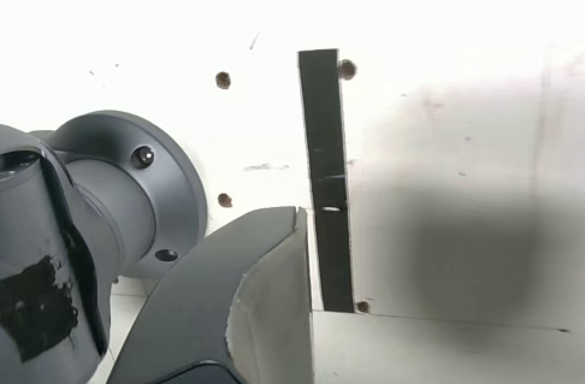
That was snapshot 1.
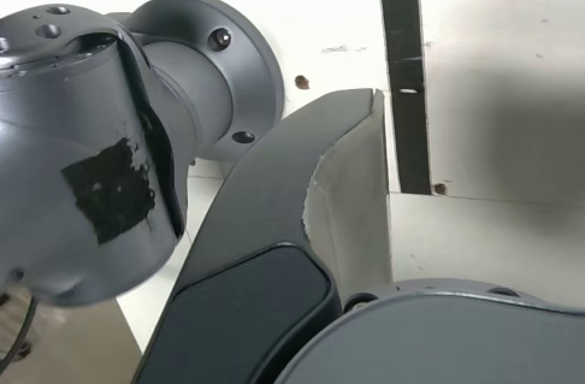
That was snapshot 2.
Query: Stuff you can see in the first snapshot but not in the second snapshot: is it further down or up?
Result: Up
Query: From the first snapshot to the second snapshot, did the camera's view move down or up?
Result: Down
